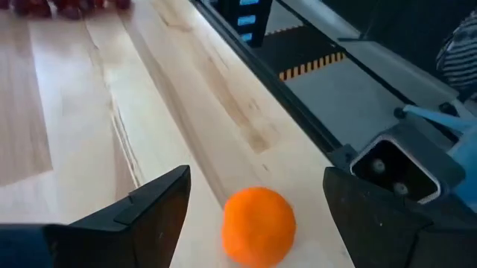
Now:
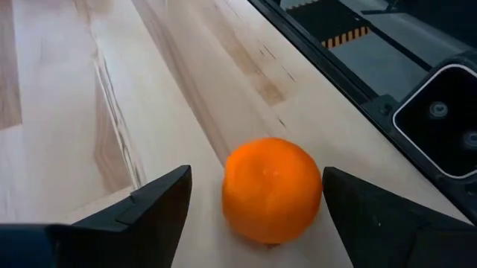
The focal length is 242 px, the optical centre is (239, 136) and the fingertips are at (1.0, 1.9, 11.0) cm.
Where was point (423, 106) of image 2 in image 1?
[369, 162]
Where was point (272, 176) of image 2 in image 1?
[261, 221]
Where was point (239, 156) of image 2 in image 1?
[235, 203]
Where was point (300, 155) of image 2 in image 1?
[282, 204]
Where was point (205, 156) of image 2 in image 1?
[206, 198]
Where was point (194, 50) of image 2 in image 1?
[194, 102]
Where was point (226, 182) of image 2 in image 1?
[226, 224]
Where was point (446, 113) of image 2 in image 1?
[384, 169]
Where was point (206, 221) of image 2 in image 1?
[209, 248]
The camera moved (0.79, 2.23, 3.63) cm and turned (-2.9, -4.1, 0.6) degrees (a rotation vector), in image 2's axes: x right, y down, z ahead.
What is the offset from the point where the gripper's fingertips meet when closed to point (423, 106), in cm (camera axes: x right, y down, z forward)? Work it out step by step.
In image 1: (369, 162)
Lens distortion: small
With the camera's turn undone = (369, 162) rotated by (2.9, 4.1, -0.6) degrees = (392, 149)
Shift in y = 149 - 106 = 43 px
Pixels from centre = 149 - 136 = 13 px
Depth = (focal length * move down - pixels from centre * move ahead) / shift = (242 * 2.23 - 13 * 3.63) / 43 = (539.66 - 47.19) / 43 = 492.47 / 43 = 11.5 cm
Right of the camera = (x - centre x) * depth / focal length = (423 - 239) * 11.5 / 242 = 8.7 cm
Down from the camera = (y - centre y) * depth / focal length = (106 - 136) * 11.5 / 242 = -1.4 cm
Offset = (right, down, depth) - fingertips = (8.7, -1.4, 11.5) - (1.0, 1.9, 11.0) = (7.7, -3.3, 0.5) cm
Is that point where the fingertips would close? no
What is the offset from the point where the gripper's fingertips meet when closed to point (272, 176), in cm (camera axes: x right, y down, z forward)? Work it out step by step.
In image 1: (261, 221)
Lens distortion: small
With the camera's turn undone = (261, 221) rotated by (2.9, 4.1, -0.6) degrees = (279, 208)
Shift in y = 208 - 176 = 32 px
Pixels from centre = 208 - 136 = 72 px
Depth = (focal length * move down - pixels from centre * move ahead) / shift = (242 * 2.23 - 72 * 3.63) / 32 = (539.66 - 261.36) / 32 = 278.3 / 32 = 8.7 cm
Right of the camera = (x - centre x) * depth / focal length = (272 - 239) * 8.7 / 242 = 1.2 cm
Down from the camera = (y - centre y) * depth / focal length = (176 - 136) * 8.7 / 242 = 1.4 cm
Offset = (right, down, depth) - fingertips = (1.2, 1.4, 8.7) - (1.0, 1.9, 11.0) = (0.2, -0.5, -2.3) cm
Is that point where the fingertips would close? maybe
